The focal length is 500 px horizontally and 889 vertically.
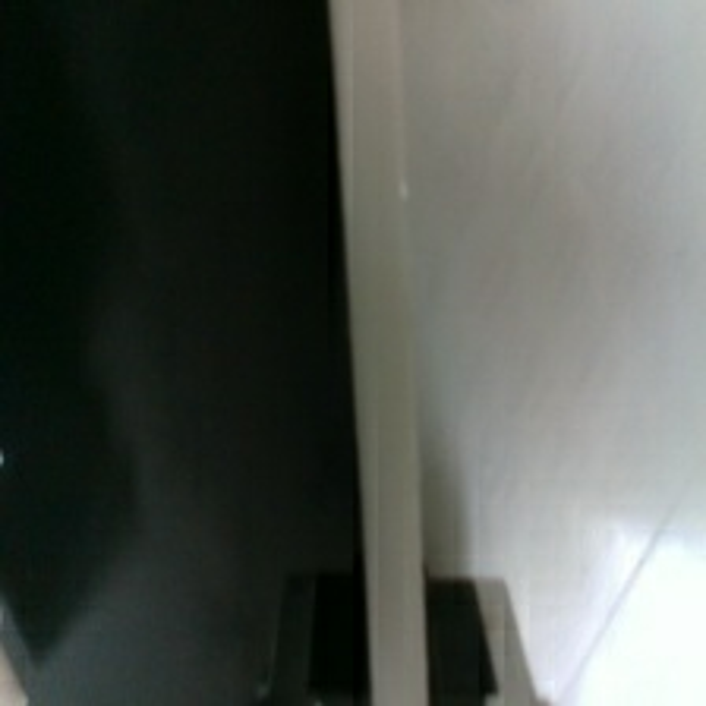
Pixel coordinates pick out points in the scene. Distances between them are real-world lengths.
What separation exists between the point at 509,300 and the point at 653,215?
0.036 m

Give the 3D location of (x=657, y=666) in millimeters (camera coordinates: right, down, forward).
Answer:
(55, 33, 92)

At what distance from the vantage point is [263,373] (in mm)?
97

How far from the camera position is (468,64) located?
0.090 meters

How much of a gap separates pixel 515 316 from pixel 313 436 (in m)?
0.040

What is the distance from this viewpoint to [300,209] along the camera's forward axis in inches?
3.67

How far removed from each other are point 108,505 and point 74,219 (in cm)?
3.3

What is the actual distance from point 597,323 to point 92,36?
0.091 metres

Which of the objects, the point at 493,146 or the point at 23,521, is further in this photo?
the point at 23,521

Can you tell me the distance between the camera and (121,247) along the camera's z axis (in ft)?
0.312

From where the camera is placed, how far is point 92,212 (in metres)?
0.094

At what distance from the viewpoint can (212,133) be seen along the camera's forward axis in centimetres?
9.2

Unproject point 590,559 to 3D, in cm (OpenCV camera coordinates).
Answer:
(3.7, 1.9, 8.0)

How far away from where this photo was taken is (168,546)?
0.102m

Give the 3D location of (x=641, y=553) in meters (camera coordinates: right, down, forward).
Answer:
(0.045, 0.019, 0.080)

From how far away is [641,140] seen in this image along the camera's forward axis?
0.090 metres

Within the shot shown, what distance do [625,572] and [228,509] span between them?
7.2 centimetres

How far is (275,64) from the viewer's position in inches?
3.55

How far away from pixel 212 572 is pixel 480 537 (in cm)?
5.5

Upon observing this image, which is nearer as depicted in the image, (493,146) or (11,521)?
(493,146)

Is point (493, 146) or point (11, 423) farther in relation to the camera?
point (11, 423)
